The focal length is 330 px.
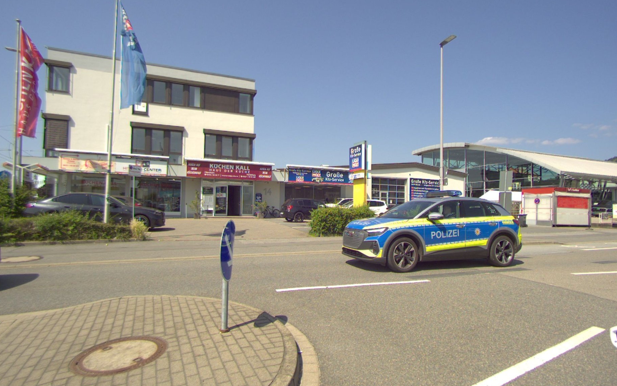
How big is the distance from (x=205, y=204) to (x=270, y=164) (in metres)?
5.46

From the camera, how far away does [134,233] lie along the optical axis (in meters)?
10.8

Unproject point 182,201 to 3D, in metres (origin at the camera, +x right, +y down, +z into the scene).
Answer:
(-9.42, 0.59, 24.66)

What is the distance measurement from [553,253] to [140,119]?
24786 millimetres

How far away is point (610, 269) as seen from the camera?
7.51 m

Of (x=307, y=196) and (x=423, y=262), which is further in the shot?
(x=307, y=196)

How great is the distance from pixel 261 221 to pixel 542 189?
20.7m

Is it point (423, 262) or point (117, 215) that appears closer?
point (423, 262)

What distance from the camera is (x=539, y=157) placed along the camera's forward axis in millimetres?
37666

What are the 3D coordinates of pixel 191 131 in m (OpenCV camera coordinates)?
(-8.85, -4.44, 25.02)

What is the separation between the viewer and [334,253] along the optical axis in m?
9.76

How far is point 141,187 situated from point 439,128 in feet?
66.2

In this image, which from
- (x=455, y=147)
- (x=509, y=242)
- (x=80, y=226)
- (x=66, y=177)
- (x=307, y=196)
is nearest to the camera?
(x=509, y=242)

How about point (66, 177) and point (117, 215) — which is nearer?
point (117, 215)

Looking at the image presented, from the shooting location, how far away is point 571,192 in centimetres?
2501

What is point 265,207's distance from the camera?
27.0m

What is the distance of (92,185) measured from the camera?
22612mm

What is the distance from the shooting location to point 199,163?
22760 millimetres

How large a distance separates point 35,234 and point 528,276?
13.1 meters

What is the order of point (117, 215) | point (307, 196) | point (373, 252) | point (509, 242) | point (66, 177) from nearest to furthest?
point (373, 252) < point (509, 242) < point (117, 215) < point (66, 177) < point (307, 196)

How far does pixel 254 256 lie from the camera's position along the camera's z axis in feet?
29.6

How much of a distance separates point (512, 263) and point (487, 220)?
4.15ft

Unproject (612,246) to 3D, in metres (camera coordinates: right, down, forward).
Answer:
(11.19, 1.91, 12.30)
